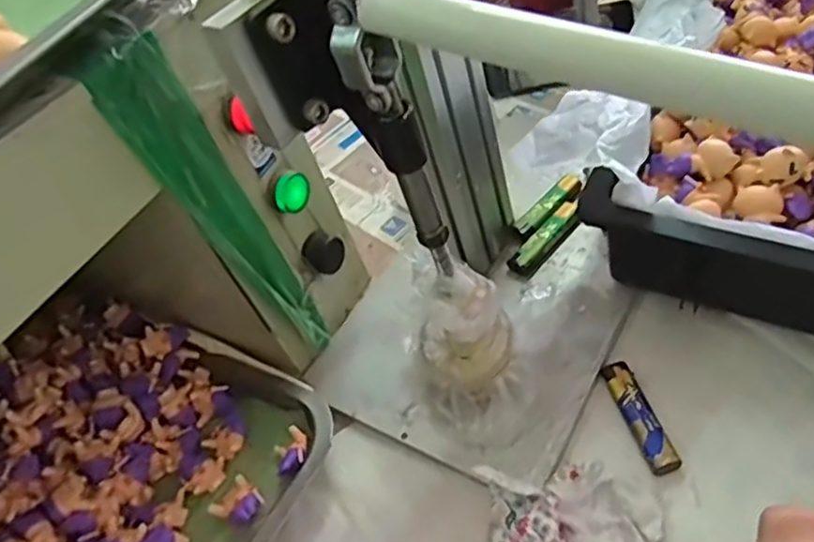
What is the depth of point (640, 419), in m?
0.421
